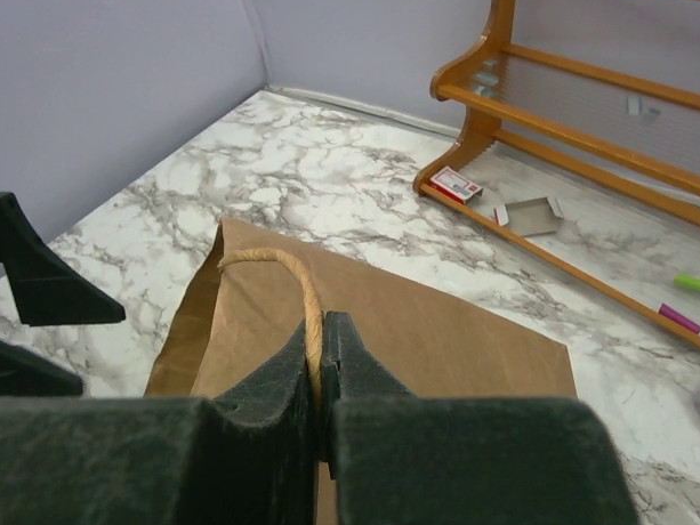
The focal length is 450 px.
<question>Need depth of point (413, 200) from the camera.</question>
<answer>Around 66.5 centimeters</answer>
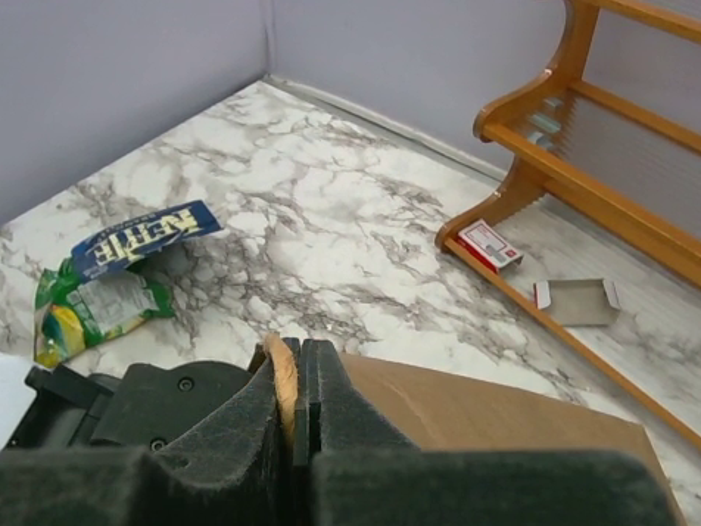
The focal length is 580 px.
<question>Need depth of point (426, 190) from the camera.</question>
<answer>Around 76.7 centimeters</answer>
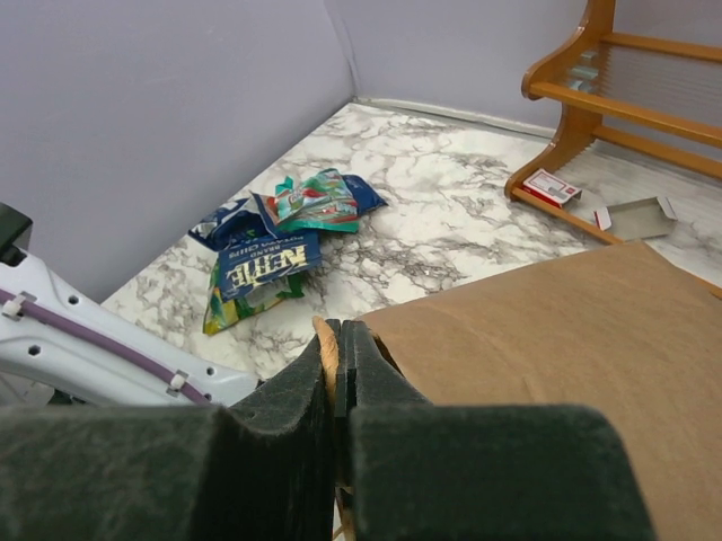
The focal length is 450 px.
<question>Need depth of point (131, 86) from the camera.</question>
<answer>Around 70.4 centimeters</answer>
